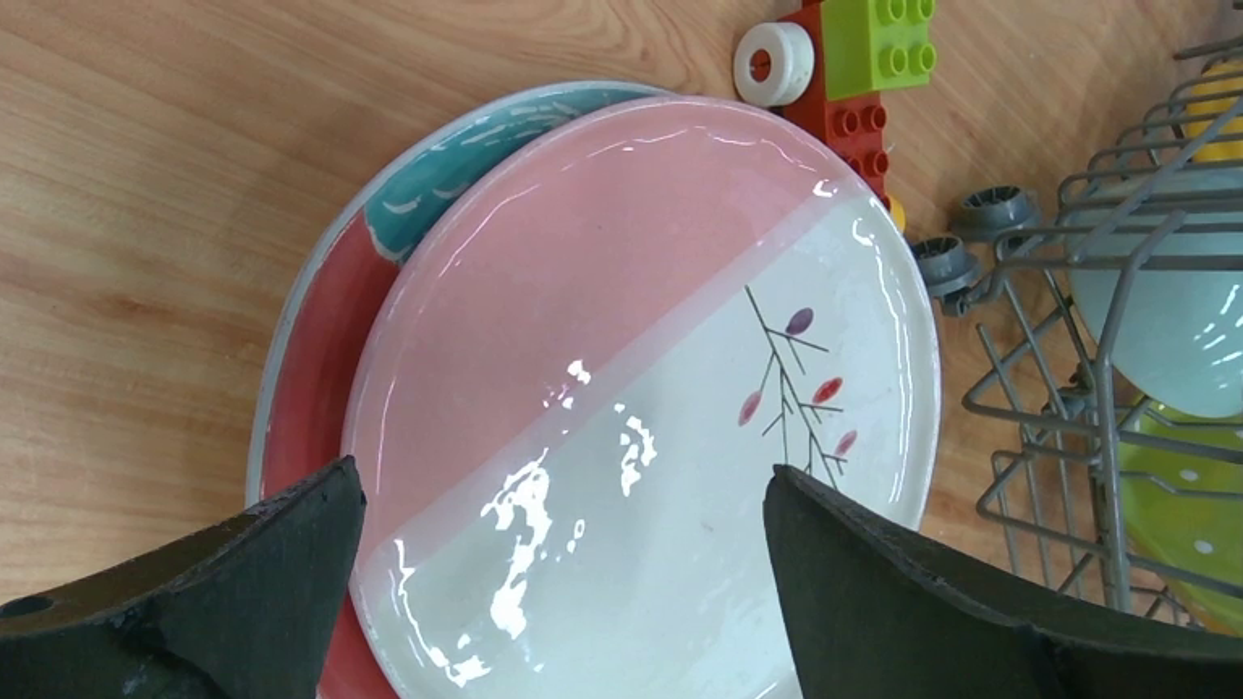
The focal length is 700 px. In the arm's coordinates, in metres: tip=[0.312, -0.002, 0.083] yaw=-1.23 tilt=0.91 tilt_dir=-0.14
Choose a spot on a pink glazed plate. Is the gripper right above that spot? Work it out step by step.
Pink glazed plate: at (654, 327)
Going straight down, the gripper lands at: (486, 445)
Offset right in the picture ≈ 0.051 m
Offset up in the picture ≈ 0.031 m
Picture right, in the arm's axes = (cos(yaw), sin(yaw)) = (cos(-1.23), sin(-1.23)) = (0.334, -0.942)
Picture up, in the arm's axes = (-sin(yaw), cos(yaw)) = (0.942, 0.334)
Move = offset right * picture right + offset up * picture up = 0.051 * (0.334, -0.942) + 0.031 * (0.942, 0.334) = (0.046, -0.038) m
Goal = tip + move = (0.312, -0.002) + (0.046, -0.038) = (0.358, -0.040) m
Length of the move = sqrt(0.046^2 + (-0.038)^2) = 0.060 m
Lined up (within 0.02 m)? 0.060 >= 0.02, so no
